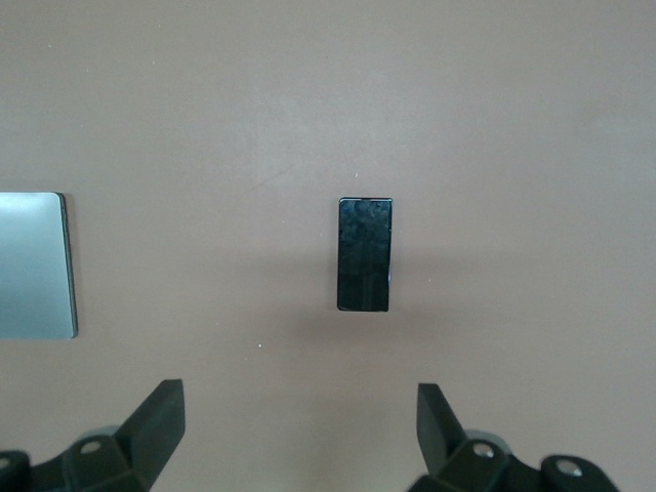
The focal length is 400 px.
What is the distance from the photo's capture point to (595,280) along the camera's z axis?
54.5 centimetres

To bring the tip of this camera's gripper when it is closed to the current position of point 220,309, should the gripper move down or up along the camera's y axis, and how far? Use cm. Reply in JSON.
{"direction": "down", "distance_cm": 2.8}

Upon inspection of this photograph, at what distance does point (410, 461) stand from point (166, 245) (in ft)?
1.568

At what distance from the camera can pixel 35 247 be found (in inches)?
21.74

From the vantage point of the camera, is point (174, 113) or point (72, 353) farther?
point (72, 353)

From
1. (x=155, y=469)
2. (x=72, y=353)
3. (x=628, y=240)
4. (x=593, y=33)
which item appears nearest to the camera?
(x=155, y=469)

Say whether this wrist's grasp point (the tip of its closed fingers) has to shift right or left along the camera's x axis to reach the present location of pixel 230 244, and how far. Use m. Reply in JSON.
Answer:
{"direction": "left", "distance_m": 0.129}

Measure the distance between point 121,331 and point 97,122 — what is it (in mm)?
296

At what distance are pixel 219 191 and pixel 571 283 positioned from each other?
503 mm

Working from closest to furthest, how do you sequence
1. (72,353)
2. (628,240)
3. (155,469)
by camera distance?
(155,469) < (628,240) < (72,353)

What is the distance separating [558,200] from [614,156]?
0.299 ft

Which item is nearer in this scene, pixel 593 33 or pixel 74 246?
pixel 593 33

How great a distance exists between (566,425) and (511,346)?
14.9 cm

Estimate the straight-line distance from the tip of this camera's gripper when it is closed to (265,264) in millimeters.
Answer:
402

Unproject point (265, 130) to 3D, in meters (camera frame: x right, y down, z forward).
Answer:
(-0.087, -0.157, 0.531)

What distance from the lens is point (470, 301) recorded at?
0.555 metres

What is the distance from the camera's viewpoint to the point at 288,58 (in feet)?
1.696

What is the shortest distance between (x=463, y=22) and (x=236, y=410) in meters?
0.622

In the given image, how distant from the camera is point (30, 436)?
60.2cm

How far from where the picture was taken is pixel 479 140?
52.5cm

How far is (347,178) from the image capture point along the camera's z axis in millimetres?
537

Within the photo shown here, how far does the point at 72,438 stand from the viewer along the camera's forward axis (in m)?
0.600

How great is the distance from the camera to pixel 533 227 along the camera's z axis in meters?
0.538

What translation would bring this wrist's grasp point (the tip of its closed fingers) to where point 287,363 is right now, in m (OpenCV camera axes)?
(-0.052, 0.108, 0.411)

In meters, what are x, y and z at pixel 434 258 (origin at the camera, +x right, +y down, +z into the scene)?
(0.143, 0.015, 0.548)

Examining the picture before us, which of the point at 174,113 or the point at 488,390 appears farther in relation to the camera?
the point at 488,390

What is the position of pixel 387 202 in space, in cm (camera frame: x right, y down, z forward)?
(7.7, -6.1, 53.7)
